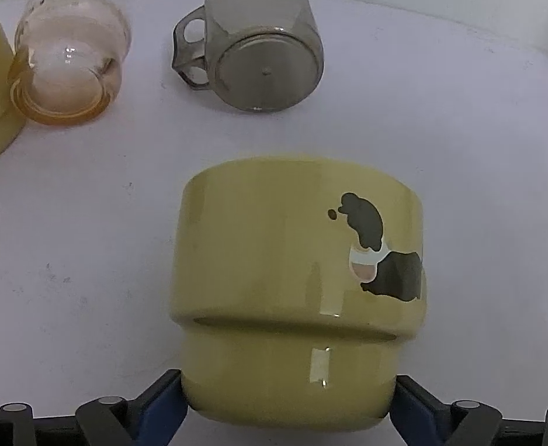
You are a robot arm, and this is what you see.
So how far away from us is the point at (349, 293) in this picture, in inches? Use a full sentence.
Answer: Relative to the camera, the point at (349, 293) sits at a depth of 4.2 in.
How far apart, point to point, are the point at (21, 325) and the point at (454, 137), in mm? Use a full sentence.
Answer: From the point at (21, 325) to the point at (454, 137) it is 285 mm.
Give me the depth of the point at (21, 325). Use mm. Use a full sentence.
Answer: The point at (21, 325) appears at a camera distance of 199 mm.
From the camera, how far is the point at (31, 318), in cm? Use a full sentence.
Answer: The point at (31, 318) has a depth from the camera of 20.2 cm.
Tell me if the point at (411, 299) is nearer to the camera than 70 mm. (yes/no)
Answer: No
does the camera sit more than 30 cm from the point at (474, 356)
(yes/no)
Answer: No
